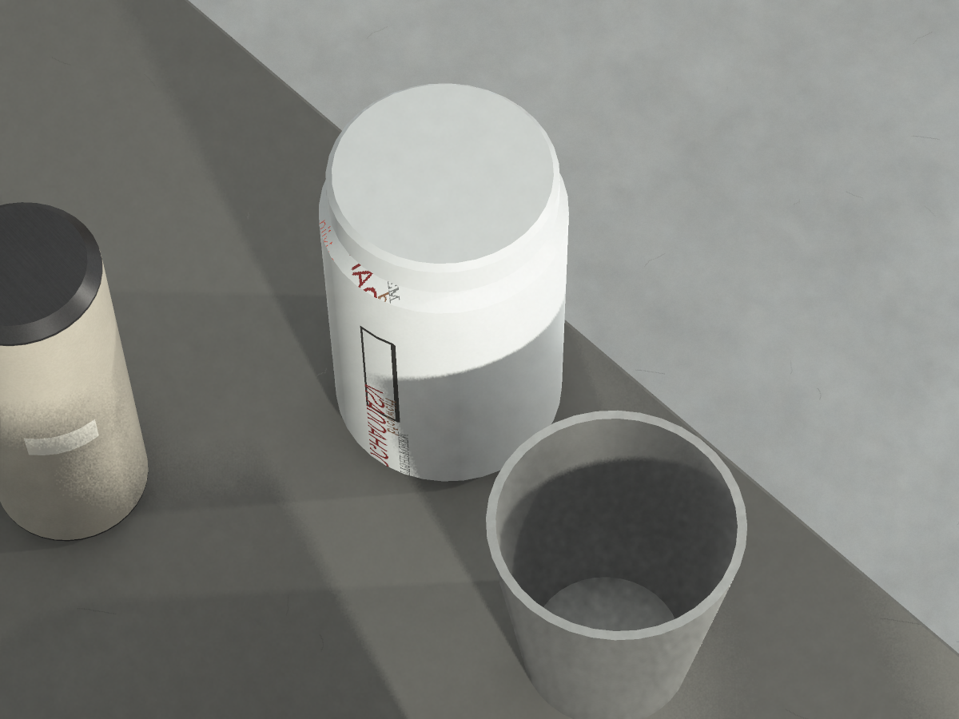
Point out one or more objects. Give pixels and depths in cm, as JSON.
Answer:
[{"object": "can", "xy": [62, 382], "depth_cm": 81.4}]

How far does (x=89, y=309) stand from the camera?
79.8cm

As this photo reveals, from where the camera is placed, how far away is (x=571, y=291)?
1716mm

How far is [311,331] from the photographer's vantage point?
3.104 ft

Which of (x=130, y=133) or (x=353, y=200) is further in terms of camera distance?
(x=130, y=133)

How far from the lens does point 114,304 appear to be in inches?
37.51

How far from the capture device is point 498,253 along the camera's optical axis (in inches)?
31.64

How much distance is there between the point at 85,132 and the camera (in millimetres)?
995

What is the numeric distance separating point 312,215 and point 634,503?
19.4 cm

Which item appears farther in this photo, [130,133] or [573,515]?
[130,133]

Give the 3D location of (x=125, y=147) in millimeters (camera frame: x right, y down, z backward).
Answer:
(-135, -81, -991)

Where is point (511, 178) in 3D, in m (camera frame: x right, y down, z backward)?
(0.010, -0.057, -0.818)

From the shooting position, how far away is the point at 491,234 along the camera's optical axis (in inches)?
31.77

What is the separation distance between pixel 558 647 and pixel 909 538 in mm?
851

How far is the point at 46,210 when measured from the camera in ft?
2.660

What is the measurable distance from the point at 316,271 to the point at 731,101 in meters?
0.884

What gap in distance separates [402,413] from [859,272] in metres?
0.899

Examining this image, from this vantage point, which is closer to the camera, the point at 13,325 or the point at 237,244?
the point at 13,325
